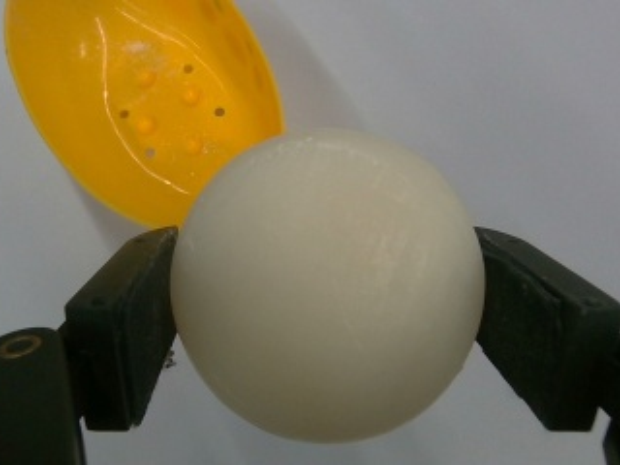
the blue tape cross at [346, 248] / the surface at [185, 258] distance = Not found
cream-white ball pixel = [326, 287]
